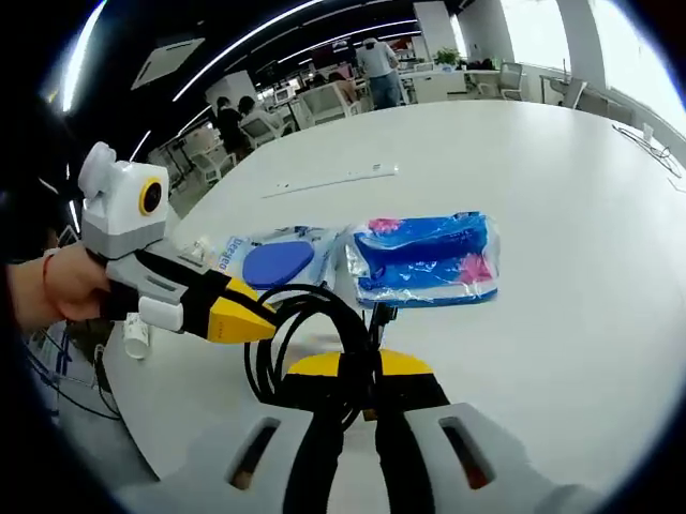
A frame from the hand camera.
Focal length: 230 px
Which one is closer up, the spot at pixel (258, 256) or the spot at pixel (291, 130)?

the spot at pixel (258, 256)

camera to the spot at pixel (189, 346) longer than camera to the spot at pixel (407, 91)? Yes or no?

no

Where along the depth axis is the spot at pixel (247, 121), counting from the camera?

roughly 7.4 ft

How long would a straight line from the spot at pixel (407, 91) to the spot at pixel (346, 64) be?

roughly 3.1 ft

If I'm looking through this camera, how far away is the spot at pixel (234, 162)?

roughly 9.1 ft

Where along the depth axis is the spot at pixel (346, 64), counting from the camera?

roughly 7.9 ft

Estimate how far the spot at pixel (291, 130) lies from the spot at pixel (189, 346) in the physical scene.

roughly 10.4 ft

